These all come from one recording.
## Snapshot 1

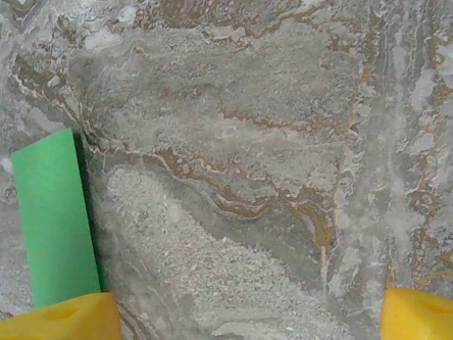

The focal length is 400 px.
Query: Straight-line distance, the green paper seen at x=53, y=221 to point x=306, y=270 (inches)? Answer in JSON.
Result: {"result_in": 8.2}
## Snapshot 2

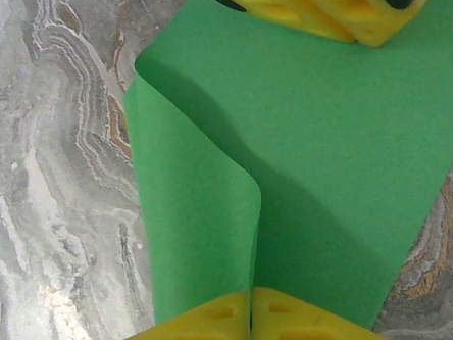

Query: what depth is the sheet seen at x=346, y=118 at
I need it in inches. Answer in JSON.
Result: {"result_in": 4.4}
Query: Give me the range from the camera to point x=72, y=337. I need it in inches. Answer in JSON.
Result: {"result_in": 4.6}
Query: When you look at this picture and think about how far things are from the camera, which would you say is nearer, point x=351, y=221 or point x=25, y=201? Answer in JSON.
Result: {"result": "point x=351, y=221"}
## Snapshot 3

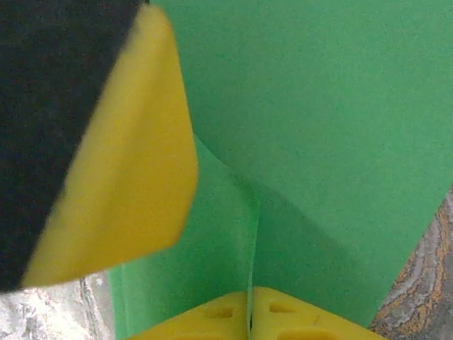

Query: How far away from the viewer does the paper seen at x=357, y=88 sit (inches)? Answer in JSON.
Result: {"result_in": 4.0}
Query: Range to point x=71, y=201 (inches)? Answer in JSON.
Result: {"result_in": 1.7}
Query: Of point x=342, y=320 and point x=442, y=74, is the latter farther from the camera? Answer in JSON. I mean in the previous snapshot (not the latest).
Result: {"result": true}
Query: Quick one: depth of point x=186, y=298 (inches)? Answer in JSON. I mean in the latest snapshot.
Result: {"result_in": 3.8}
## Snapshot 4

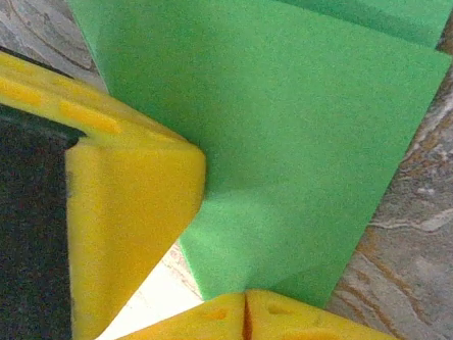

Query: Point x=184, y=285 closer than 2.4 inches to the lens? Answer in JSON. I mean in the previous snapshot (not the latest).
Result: {"result": false}
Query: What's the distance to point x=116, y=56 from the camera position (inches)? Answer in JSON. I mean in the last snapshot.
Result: {"result_in": 3.6}
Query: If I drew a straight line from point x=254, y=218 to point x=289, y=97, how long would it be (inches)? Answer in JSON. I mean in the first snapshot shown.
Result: {"result_in": 2.6}
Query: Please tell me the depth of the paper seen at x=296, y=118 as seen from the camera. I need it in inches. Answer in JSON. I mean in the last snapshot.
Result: {"result_in": 2.9}
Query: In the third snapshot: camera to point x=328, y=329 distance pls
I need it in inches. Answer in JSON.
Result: {"result_in": 2.8}
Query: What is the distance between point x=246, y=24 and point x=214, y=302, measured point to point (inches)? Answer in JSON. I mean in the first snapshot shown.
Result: {"result_in": 6.2}
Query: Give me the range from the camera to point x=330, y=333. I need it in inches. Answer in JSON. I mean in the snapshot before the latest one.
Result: {"result_in": 2.8}
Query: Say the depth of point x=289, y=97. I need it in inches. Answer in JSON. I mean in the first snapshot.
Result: {"result_in": 7.8}
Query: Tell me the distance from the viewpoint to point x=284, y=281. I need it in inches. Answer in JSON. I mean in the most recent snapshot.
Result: {"result_in": 3.4}
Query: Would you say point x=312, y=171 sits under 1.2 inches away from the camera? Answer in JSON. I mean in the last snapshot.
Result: {"result": false}
